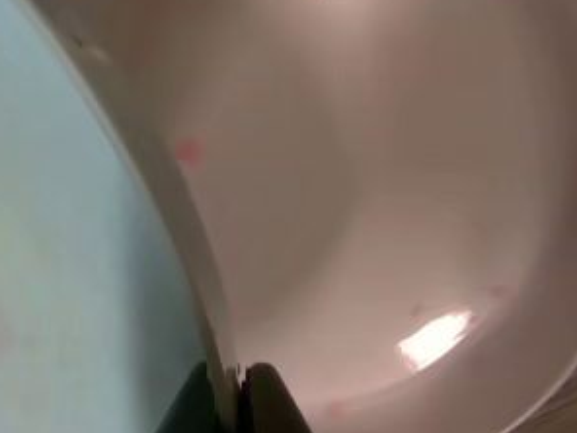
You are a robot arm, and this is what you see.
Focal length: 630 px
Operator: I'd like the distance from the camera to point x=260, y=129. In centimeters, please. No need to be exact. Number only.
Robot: 18
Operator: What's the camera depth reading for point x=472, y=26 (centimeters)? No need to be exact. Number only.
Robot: 16
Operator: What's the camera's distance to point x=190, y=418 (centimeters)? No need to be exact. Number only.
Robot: 7
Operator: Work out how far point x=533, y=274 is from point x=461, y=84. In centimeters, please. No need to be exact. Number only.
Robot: 6
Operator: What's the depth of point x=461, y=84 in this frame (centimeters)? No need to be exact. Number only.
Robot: 16
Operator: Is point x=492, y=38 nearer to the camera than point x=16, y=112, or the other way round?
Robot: point x=16, y=112
